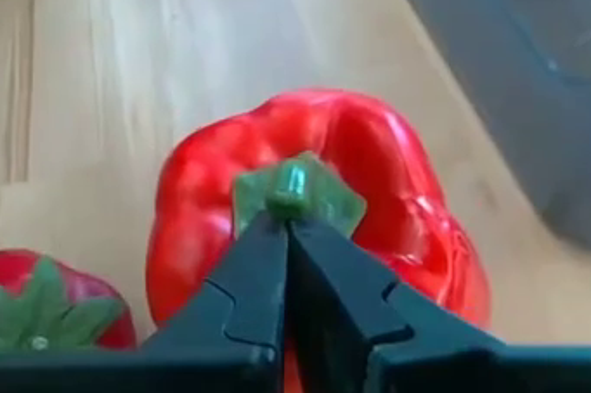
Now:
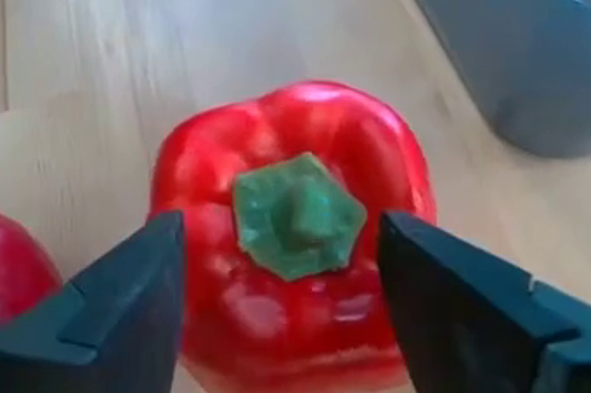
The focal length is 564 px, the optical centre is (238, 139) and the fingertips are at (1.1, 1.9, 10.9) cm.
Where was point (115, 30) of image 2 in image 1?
[142, 102]
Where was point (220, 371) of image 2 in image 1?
out of view
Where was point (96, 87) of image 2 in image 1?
[118, 161]
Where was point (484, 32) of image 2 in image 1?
[537, 119]
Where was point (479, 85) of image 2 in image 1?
[530, 176]
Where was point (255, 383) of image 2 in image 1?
out of view
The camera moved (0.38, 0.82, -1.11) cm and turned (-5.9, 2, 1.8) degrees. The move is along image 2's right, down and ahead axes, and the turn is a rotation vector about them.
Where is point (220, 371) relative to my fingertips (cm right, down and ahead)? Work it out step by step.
In image 1: out of view, so can't triangulate
Estimated depth ≈ 10.9 cm
Right of the camera = (x - centre x) * depth / focal length = (220 - 238) * 10.9 / 564 = -0.3 cm
Down from the camera = (y - centre y) * depth / focal length = (371 - 139) * 10.9 / 564 = 4.5 cm
From the fingertips = (right, down, depth) - fingertips = (-0.3, 4.5, 10.9) - (1.1, 1.9, 10.9) = (-1.4, 2.6, 0.0) cm
Between the fingers? no
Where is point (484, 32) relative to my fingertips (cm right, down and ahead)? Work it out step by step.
In image 1: (537, 119)
Lens distortion: small
With the camera's turn undone = (537, 119) rotated by (5.9, -2, -1.8) degrees = (513, 52)
Disparity in x = 513 - 484 = 29 px
Pixels from centre = 513 - 238 = 275 px
Depth = (focal length * move right - pixels from centre * move ahead) / disparity = (564 * 0.38 - 275 * (-1.11)) / 29 = (214.32 - (-305.25)) / 29 = 519.57 / 29 = 17.9 cm
Right of the camera = (x - centre x) * depth / focal length = (484 - 238) * 17.9 / 564 = 7.8 cm
Down from the camera = (y - centre y) * depth / focal length = (32 - 139) * 17.9 / 564 = -3.4 cm
From the fingertips = (right, down, depth) - fingertips = (7.8, -3.4, 17.9) - (1.1, 1.9, 10.9) = (6.7, -5.3, 7.0) cm
Between the fingers? no
